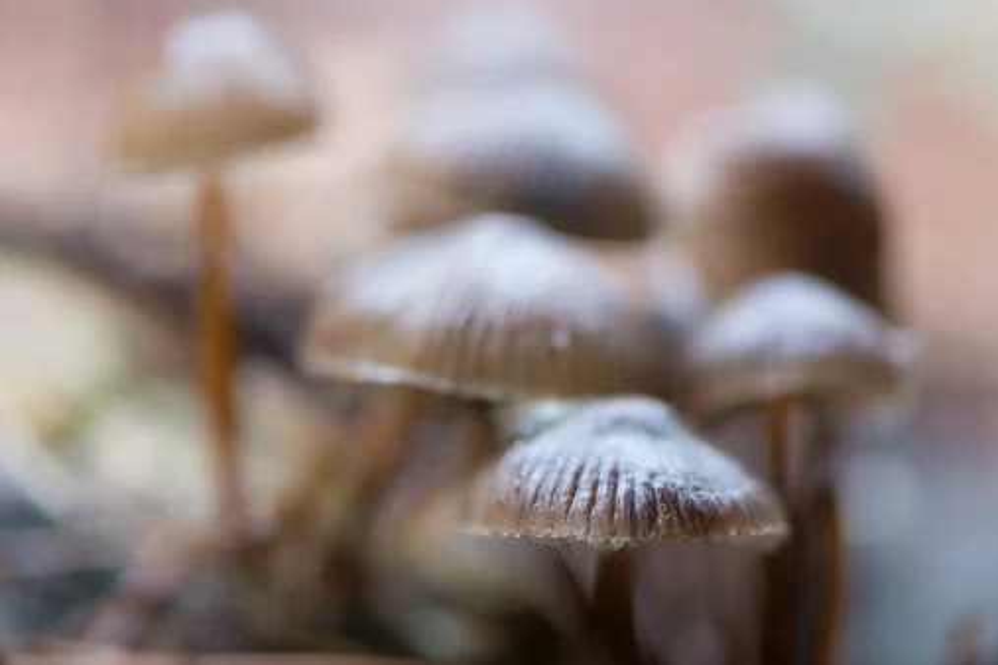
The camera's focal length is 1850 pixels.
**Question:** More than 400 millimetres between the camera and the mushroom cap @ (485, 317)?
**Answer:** Nope.

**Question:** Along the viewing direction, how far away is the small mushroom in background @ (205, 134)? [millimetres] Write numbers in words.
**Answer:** One hundred fifty-nine millimetres.

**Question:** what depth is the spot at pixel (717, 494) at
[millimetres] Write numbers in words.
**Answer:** One hundred thirty-six millimetres.

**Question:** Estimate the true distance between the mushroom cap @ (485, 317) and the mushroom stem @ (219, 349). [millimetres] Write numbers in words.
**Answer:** Thirty-five millimetres.

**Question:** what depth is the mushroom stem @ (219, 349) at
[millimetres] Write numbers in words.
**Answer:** One hundred seventy-five millimetres.

